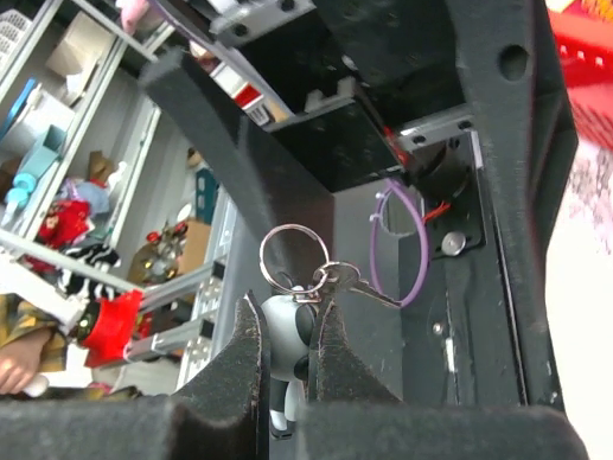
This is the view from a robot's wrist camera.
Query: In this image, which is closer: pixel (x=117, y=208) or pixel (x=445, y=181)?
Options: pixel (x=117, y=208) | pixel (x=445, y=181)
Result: pixel (x=445, y=181)
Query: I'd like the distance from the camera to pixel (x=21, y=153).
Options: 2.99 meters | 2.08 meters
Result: 2.08 meters
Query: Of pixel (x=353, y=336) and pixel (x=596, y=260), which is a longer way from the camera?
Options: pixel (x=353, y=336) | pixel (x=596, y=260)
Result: pixel (x=353, y=336)
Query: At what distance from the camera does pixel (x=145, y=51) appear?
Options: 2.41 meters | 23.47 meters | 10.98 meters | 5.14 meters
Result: 2.41 meters
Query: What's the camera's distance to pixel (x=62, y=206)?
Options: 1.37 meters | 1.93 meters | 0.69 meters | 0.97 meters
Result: 1.93 meters
